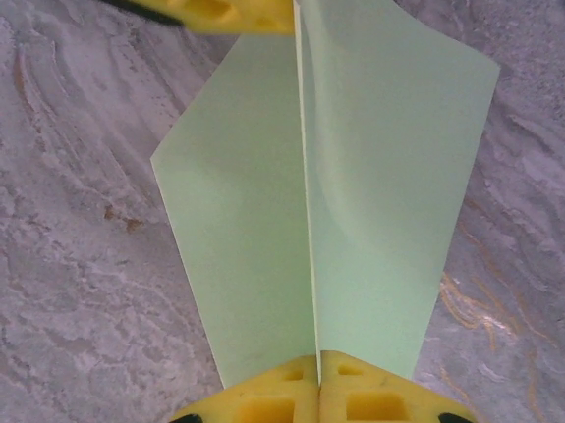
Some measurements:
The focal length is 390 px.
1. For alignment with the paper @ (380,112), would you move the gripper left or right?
Right, that's it.
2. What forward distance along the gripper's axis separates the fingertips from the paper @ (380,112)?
Close to 3.0 in.
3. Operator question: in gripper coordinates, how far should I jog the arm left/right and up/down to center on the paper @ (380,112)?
You'd move 0.9 in right and 2.0 in up.
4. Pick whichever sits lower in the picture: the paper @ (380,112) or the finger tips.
In the picture, the finger tips appear lower than the paper @ (380,112).
